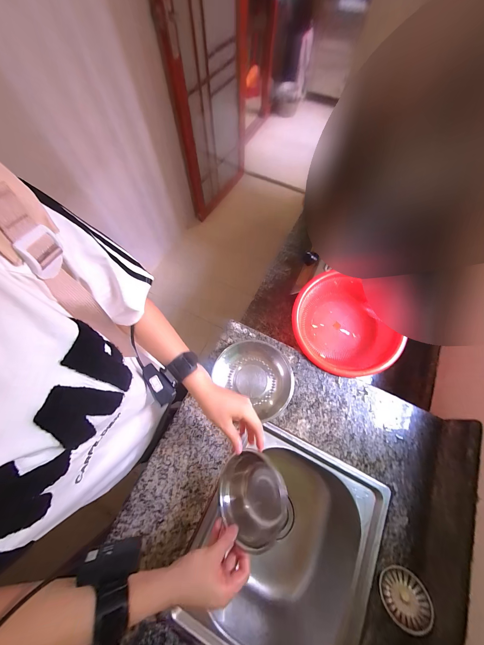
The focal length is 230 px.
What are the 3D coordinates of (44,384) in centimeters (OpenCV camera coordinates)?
(-16.5, 5.2, 19.0)

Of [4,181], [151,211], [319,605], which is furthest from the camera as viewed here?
[151,211]

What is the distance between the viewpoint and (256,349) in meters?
0.574

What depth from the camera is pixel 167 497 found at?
0.474 m

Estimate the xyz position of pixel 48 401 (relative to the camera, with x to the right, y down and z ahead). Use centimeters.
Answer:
(-16.5, 6.7, 19.3)

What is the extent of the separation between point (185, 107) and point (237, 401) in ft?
5.030

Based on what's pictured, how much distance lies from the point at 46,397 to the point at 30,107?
110.9cm

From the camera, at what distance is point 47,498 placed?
22.0cm

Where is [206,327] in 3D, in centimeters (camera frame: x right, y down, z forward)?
(-23.7, 3.4, 151.1)

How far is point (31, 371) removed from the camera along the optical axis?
0.180 m

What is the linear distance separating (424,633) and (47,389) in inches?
25.98

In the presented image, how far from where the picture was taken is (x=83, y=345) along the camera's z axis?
214mm

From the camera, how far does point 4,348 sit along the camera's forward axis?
161 mm

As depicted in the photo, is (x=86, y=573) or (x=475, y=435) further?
(x=475, y=435)

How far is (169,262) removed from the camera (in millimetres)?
1594

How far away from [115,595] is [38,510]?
179 millimetres

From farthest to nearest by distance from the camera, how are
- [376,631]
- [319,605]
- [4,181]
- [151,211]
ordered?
1. [151,211]
2. [319,605]
3. [376,631]
4. [4,181]

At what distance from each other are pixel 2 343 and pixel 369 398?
2.094 feet

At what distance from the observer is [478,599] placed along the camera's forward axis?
38.3 centimetres

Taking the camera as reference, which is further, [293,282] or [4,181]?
[293,282]

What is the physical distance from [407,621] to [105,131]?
1.600 meters

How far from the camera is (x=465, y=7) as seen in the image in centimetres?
79.1

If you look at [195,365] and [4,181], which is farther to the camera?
[195,365]
